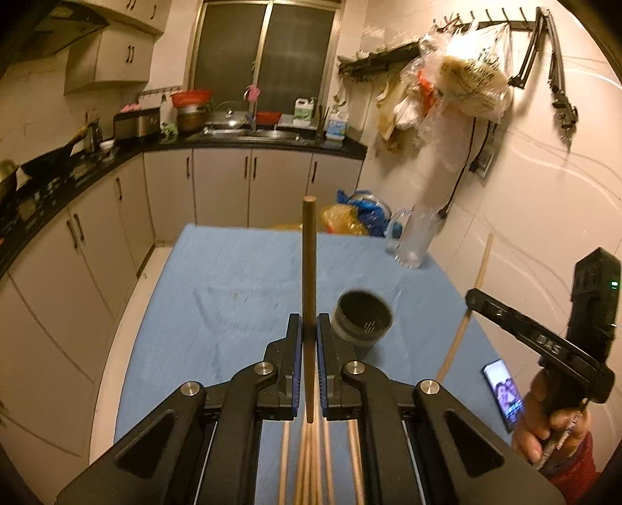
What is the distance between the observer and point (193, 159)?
123.0cm

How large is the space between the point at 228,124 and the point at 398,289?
1753 mm

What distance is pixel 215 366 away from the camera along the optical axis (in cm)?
30.5

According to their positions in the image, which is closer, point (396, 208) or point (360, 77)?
point (396, 208)

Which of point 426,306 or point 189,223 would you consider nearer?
point 426,306

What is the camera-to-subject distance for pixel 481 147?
530 mm

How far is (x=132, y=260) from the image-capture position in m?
1.176

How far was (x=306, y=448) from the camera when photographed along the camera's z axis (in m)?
0.232

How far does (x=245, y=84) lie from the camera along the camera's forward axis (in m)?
1.473

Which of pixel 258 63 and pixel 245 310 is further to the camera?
pixel 258 63

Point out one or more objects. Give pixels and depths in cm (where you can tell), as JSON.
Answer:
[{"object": "dark round holder", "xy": [362, 323]}, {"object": "darker chopstick", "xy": [309, 272], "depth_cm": 9.8}, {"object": "loose chopsticks", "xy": [311, 462], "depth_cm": 21.5}, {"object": "blue cloth", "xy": [241, 280], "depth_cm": 45.6}]

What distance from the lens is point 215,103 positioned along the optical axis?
4.977ft

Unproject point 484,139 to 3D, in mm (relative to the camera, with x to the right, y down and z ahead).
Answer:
(530, -363, 514)

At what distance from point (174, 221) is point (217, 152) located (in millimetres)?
582

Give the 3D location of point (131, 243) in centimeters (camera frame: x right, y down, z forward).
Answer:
(-106.7, -9.3, 114.6)

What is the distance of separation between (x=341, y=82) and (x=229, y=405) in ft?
6.613

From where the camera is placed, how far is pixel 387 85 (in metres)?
0.994

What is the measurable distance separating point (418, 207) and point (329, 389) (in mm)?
578
